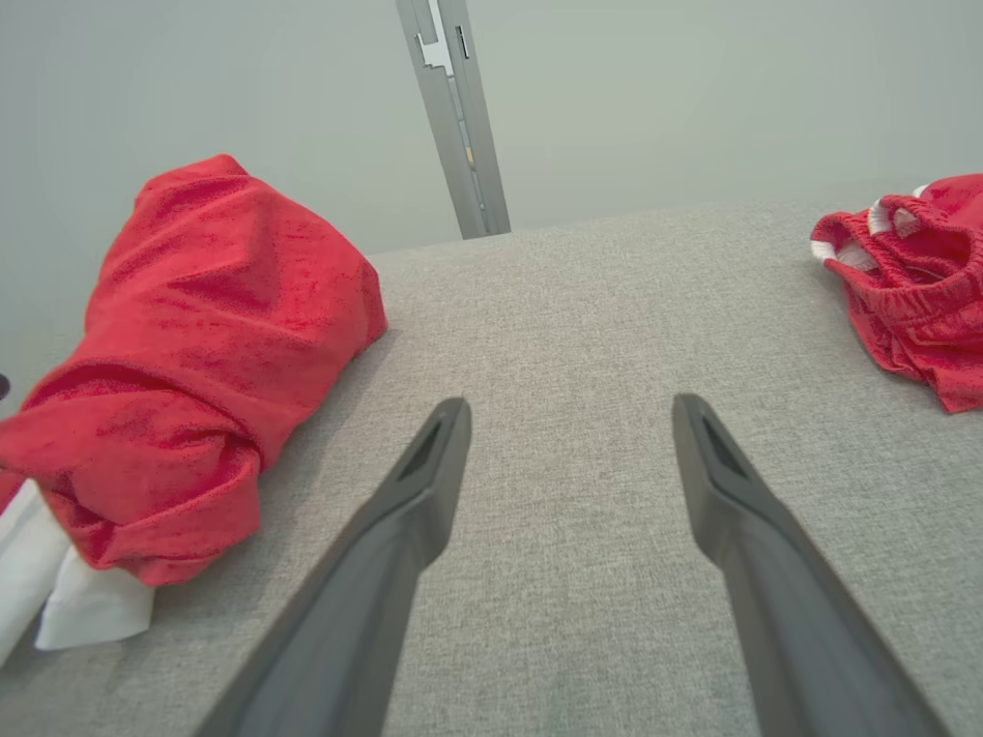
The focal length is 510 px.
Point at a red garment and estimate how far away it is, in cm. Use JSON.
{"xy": [236, 314], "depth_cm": 21.0}
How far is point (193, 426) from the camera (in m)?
0.178
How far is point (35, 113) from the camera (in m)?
0.608
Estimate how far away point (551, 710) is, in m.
0.150
